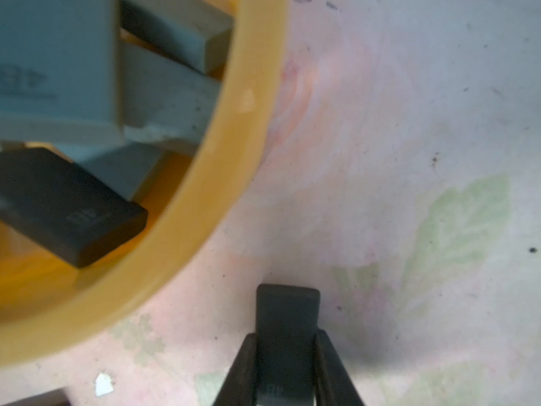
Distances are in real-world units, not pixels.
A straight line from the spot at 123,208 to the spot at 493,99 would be 14 cm long.
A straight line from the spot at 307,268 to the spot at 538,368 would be 10 cm long.
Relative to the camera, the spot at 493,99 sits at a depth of 8 cm.
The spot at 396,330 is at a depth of 9 cm.
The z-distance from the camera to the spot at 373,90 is 9 cm.
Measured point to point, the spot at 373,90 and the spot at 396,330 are 9 cm apart.
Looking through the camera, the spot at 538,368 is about 9 cm away.
